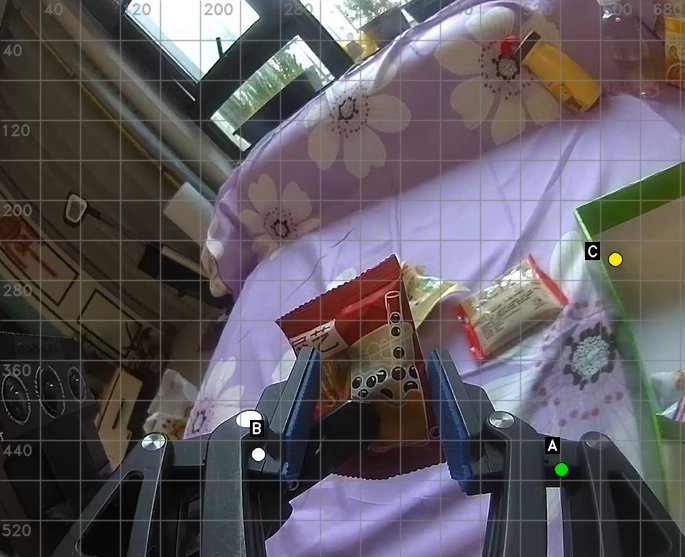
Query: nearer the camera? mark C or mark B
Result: mark B
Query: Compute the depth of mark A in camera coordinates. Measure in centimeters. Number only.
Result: 5.8
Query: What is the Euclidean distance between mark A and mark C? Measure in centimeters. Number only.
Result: 24.8
